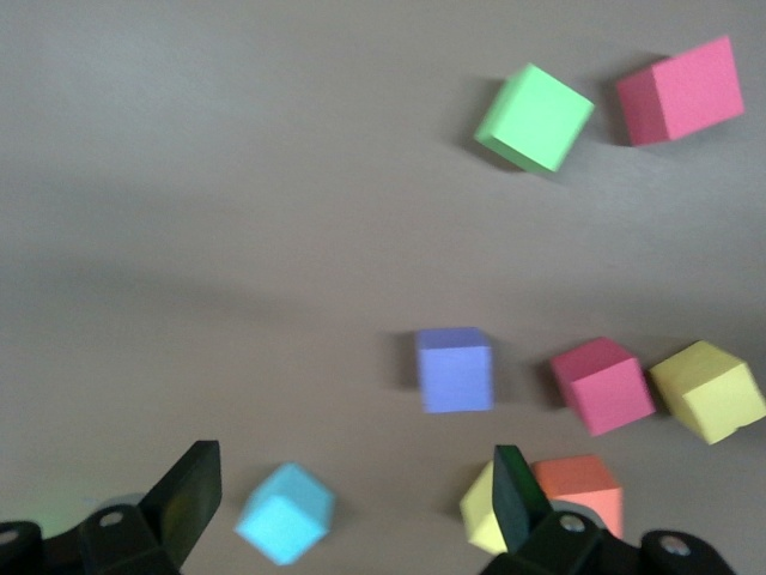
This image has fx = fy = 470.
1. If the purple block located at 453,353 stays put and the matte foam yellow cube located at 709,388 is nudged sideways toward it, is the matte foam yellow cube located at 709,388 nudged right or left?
left
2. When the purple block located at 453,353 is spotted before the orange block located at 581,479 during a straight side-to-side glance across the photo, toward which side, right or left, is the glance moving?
right
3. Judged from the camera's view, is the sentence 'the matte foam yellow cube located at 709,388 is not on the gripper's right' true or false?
false
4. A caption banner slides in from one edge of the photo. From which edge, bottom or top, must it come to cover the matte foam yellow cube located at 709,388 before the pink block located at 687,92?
bottom
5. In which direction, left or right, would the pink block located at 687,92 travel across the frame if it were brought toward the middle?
left
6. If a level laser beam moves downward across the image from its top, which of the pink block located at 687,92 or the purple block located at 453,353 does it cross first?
the pink block
